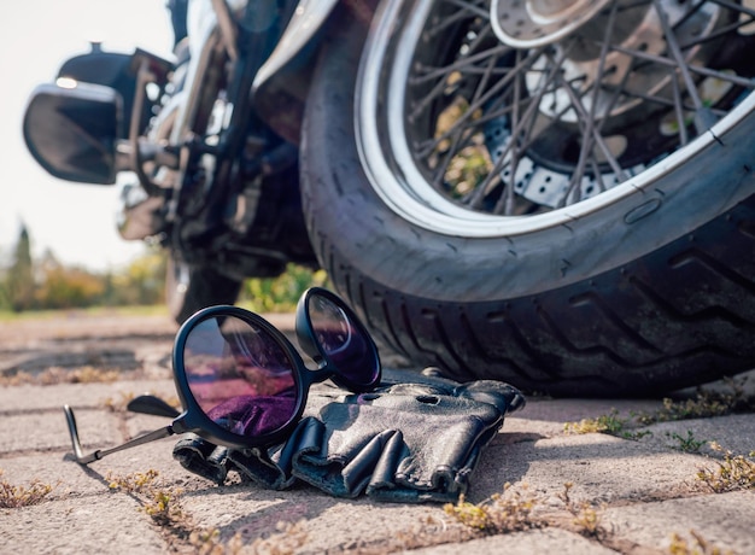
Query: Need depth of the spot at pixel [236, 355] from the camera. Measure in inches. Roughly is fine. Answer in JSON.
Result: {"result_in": 21}
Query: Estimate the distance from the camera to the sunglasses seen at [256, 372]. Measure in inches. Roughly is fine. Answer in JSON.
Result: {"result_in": 21}
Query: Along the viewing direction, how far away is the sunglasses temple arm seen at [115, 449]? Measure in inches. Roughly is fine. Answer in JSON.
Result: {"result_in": 20}
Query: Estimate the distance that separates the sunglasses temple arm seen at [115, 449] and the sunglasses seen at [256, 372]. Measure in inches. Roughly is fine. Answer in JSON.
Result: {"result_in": 3}
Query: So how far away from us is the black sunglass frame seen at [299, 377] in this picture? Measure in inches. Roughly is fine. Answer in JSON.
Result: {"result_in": 20}
